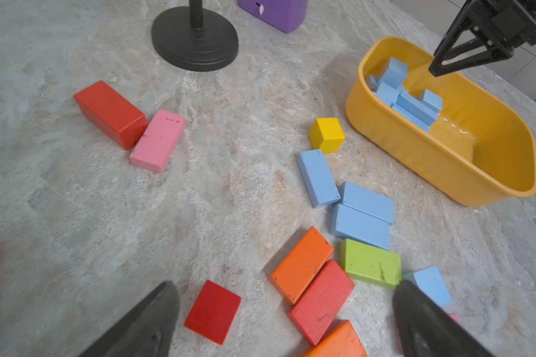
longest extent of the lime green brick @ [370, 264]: 61 mm
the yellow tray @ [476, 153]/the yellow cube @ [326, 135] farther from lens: the yellow tray
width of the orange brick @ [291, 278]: 28 mm
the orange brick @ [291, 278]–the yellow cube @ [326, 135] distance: 139 mm
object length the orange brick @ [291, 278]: 58 mm
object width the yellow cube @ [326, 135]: 41 mm
